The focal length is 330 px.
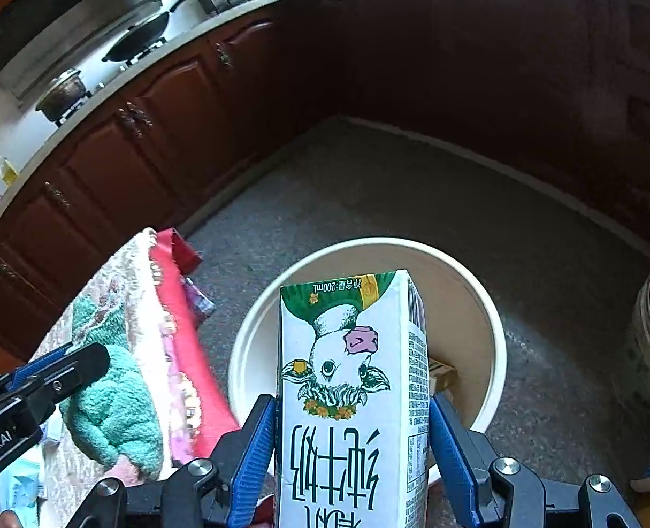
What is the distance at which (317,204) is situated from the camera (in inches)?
49.42

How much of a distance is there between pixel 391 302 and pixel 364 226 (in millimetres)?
1005

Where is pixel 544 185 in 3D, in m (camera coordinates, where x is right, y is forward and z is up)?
(0.687, 0.874, 0.283)

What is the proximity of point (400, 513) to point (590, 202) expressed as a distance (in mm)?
1049

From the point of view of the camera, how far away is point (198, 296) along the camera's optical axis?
0.597m

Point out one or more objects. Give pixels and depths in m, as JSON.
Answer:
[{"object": "white milk carton", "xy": [352, 421], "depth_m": 0.090}, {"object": "white bucket", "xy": [494, 336], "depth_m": 0.262}]

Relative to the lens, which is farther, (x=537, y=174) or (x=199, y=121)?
(x=199, y=121)

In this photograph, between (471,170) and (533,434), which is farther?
(471,170)

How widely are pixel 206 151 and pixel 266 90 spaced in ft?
1.237

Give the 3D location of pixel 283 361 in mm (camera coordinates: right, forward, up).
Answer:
(-14, 108, -33)

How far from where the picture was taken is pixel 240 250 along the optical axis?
4.096 ft

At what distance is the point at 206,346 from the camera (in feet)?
3.278

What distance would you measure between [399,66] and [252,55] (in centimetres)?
62.8

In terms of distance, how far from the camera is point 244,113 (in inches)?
52.74

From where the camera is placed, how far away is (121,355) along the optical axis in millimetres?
162

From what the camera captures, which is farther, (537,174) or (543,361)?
(537,174)

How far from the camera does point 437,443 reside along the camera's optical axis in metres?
0.091

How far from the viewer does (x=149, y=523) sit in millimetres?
54
